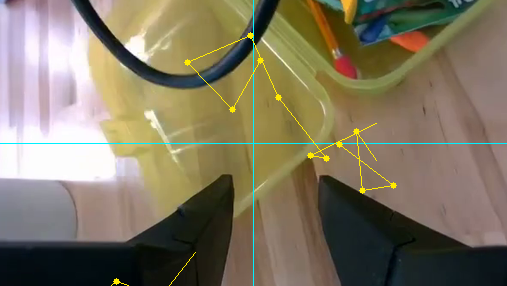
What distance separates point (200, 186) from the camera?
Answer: 215 millimetres
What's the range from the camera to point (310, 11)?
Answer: 198 millimetres
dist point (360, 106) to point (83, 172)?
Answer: 251 millimetres
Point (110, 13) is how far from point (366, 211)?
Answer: 310 millimetres
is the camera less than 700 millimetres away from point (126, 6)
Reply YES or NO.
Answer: YES
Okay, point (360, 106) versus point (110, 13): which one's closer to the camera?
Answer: point (360, 106)
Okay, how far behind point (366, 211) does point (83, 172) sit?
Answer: 190 millimetres
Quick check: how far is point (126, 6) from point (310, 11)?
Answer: 187 millimetres
